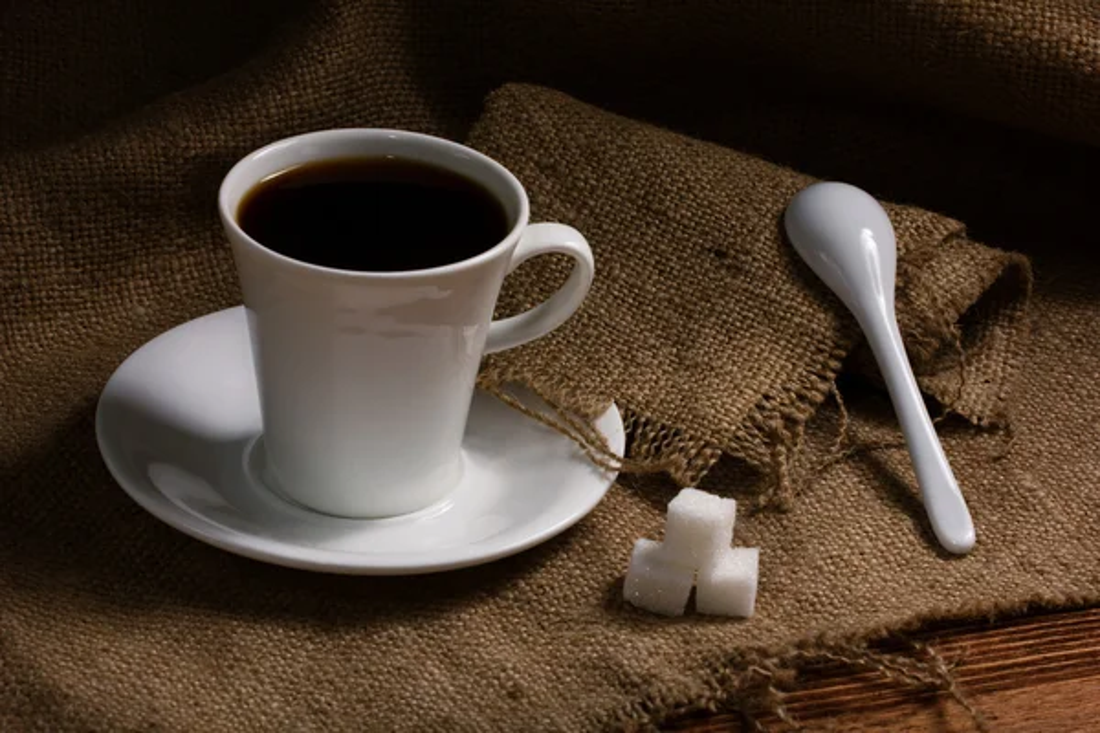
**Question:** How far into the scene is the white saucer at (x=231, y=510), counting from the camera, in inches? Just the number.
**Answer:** 24.7

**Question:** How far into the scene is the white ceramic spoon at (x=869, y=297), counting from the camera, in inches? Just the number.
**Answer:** 27.5

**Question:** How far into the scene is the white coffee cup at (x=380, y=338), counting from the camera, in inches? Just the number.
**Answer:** 23.8

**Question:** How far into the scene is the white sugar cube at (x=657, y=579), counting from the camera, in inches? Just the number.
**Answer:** 24.5

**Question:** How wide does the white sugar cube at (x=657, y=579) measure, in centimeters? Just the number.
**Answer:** 1.7

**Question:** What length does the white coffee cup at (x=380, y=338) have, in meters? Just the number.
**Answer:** 0.102

